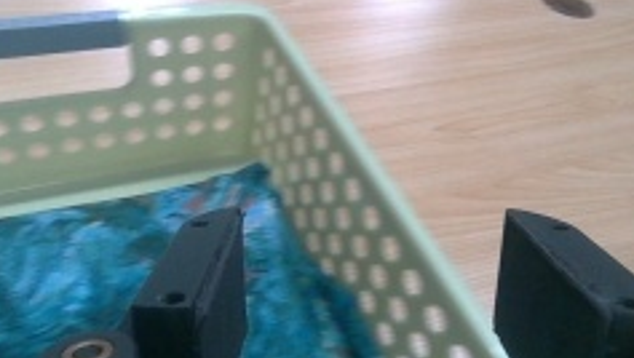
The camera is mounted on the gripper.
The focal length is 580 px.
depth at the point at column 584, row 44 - 0.487m
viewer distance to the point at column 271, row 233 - 0.261m
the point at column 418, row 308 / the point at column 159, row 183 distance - 0.166m
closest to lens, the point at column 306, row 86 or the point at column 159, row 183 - The point at column 306, row 86
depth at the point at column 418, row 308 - 0.188m
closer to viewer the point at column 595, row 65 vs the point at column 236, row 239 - The point at column 236, row 239
